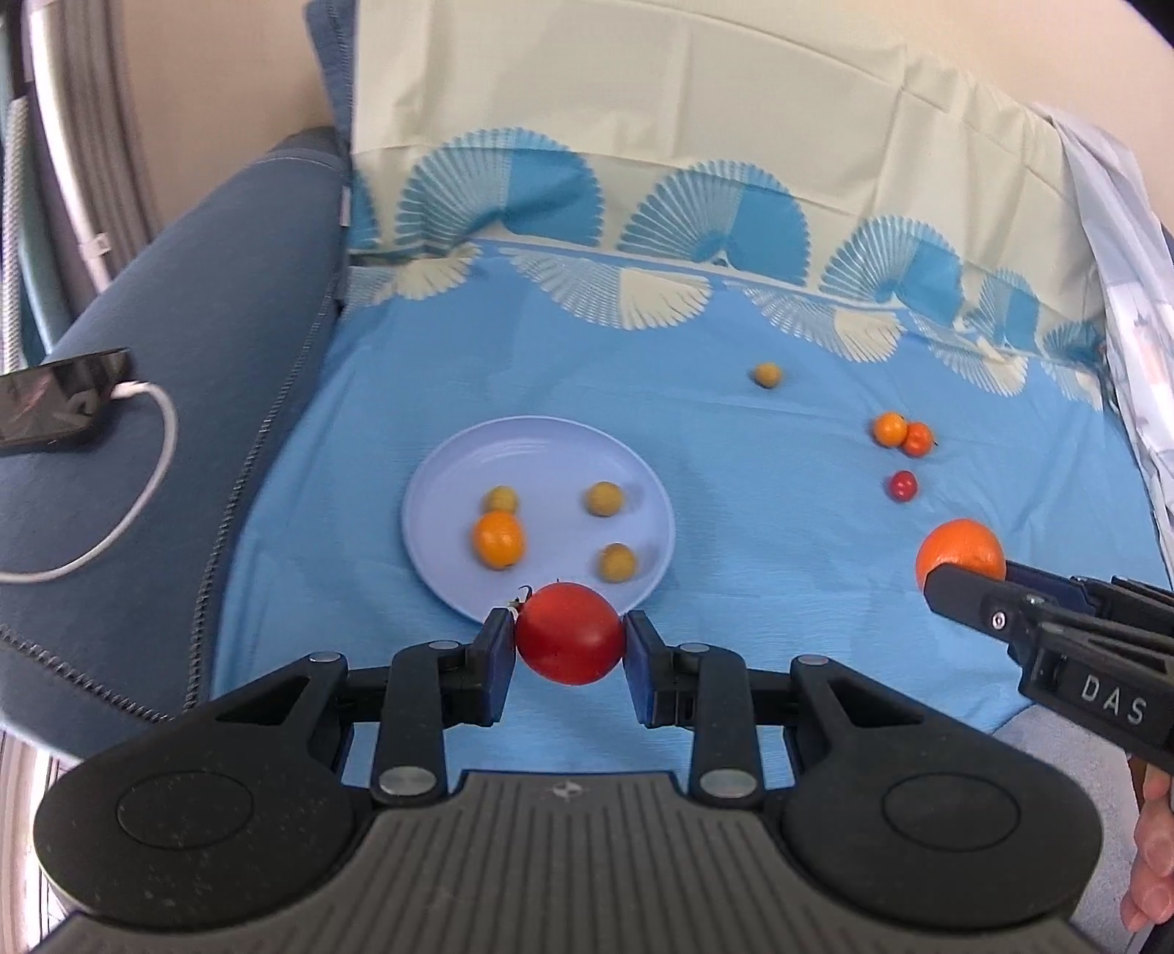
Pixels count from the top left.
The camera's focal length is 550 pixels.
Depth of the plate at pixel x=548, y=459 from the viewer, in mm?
From the lens, the plate at pixel x=548, y=459 is about 442 mm away.
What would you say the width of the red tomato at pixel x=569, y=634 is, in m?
Edge to edge, the red tomato at pixel x=569, y=634 spans 0.027 m.
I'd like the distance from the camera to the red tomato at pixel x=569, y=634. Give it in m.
The red tomato at pixel x=569, y=634 has a depth from the camera of 0.137 m.
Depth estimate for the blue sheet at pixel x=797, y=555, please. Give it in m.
The camera sees the blue sheet at pixel x=797, y=555 at a depth of 0.416 m.
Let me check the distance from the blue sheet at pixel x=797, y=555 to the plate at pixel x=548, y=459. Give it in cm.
The estimated distance from the plate at pixel x=548, y=459 to the blue sheet at pixel x=797, y=555 is 21.8 cm.
